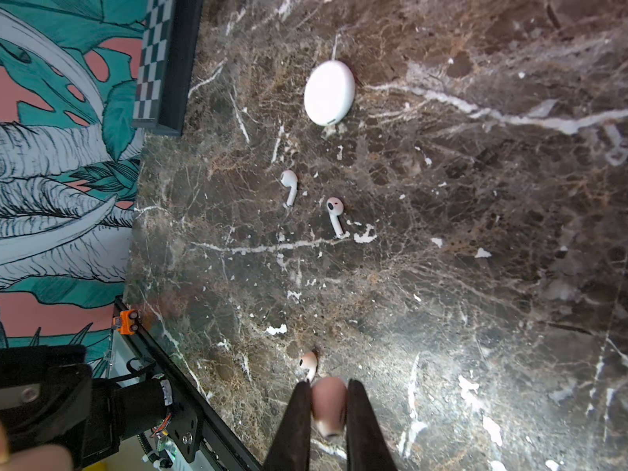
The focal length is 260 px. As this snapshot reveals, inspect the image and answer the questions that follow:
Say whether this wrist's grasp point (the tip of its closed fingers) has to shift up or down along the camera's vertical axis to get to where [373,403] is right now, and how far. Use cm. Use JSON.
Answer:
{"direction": "down", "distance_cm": 7.0}

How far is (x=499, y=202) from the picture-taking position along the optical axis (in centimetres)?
15.8

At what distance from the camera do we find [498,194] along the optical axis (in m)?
0.158

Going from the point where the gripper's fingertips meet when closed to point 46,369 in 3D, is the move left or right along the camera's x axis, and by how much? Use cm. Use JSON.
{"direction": "left", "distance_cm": 15.6}

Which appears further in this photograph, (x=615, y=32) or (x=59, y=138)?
(x=59, y=138)

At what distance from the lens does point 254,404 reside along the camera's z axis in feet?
0.955

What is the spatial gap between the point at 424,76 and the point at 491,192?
0.095 meters

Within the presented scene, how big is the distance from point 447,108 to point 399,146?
0.039m

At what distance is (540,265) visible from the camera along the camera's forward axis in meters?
0.143

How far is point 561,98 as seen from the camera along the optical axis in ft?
0.468

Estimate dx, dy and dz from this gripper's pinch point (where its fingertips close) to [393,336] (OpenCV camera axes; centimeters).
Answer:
(5.7, 1.8, 10.2)

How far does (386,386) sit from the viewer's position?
19.5cm

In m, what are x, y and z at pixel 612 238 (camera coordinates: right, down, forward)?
(0.151, 0.001, 0.125)

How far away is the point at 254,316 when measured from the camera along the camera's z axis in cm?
30.1

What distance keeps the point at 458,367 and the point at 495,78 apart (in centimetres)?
17.5

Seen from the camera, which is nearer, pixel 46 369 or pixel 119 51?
pixel 46 369

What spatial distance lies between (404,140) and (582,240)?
0.121 m

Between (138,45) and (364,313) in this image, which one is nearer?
(364,313)

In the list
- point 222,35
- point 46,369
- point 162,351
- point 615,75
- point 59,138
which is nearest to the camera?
point 615,75

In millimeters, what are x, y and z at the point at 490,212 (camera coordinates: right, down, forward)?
(111, -14, 161)

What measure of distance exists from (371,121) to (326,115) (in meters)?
0.040

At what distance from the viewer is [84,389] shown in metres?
0.152

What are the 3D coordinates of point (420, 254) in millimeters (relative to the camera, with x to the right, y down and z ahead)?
(78, 13, 186)

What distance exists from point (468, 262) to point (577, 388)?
79mm

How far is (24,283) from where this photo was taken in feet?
1.679

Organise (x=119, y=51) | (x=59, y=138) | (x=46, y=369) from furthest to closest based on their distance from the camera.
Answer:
(x=119, y=51), (x=59, y=138), (x=46, y=369)

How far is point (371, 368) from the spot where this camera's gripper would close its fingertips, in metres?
0.128
